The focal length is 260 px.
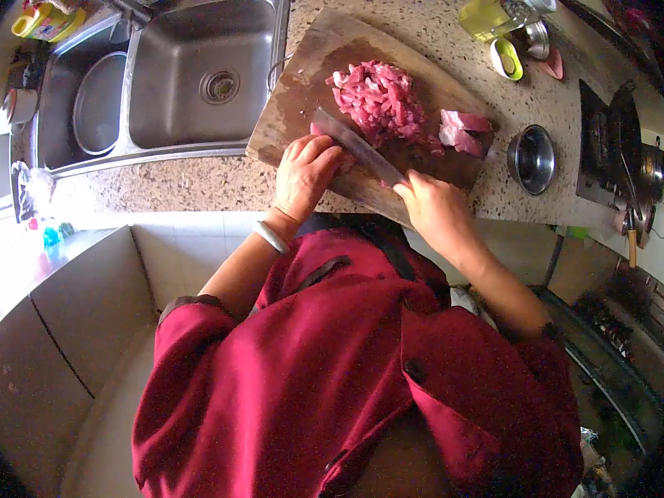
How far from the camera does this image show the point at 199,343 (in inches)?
7.89

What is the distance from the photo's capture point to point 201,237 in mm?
1245

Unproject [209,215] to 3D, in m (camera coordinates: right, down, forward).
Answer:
(-0.601, -0.162, 1.150)

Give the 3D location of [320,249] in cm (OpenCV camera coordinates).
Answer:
(-1.8, 0.1, 41.1)

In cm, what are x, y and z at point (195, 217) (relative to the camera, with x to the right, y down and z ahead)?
(-67.0, -14.9, 112.2)

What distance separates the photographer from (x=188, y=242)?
1.243m

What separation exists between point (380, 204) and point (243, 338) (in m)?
0.292

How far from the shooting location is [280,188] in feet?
1.174

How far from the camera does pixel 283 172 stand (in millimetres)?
345

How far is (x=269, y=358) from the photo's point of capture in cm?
17.6

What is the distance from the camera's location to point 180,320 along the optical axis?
0.248 meters

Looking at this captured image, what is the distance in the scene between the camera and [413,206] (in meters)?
0.292

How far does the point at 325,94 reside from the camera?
0.327 metres
